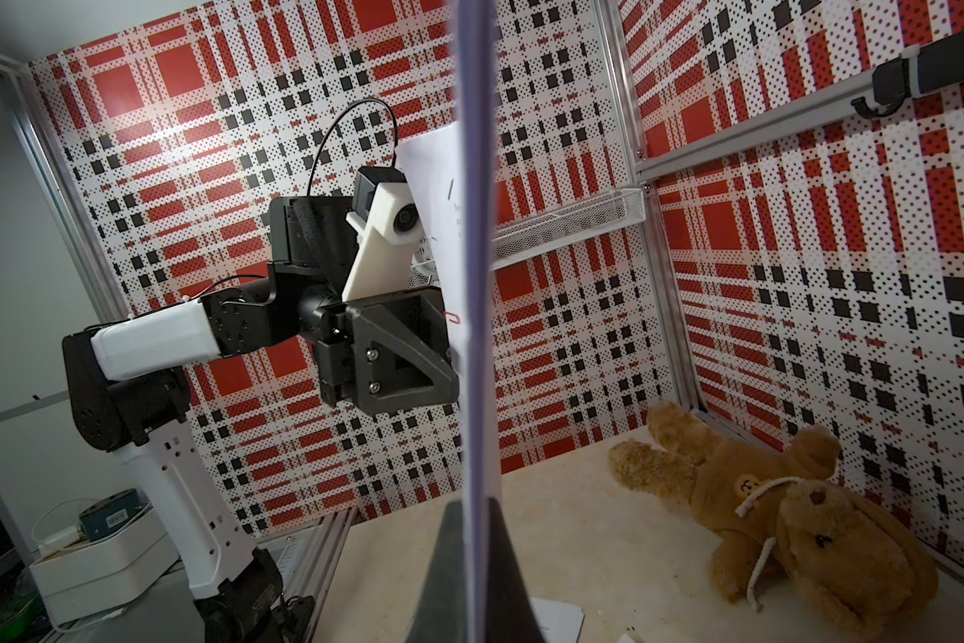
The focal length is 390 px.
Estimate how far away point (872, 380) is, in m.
0.454
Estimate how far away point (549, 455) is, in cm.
84.9
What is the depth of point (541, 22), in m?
0.722
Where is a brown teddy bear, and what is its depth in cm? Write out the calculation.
Pixel: (760, 495)
Endpoints: (710, 578), (835, 463)
Apparent size = √((835 - 710)² + (578 - 463)²) = 170 px
Actual size ≈ 19.0 cm
Distance = focal length × actual size / apparent size = 390 × 19.0 / 170 = 43.6 cm
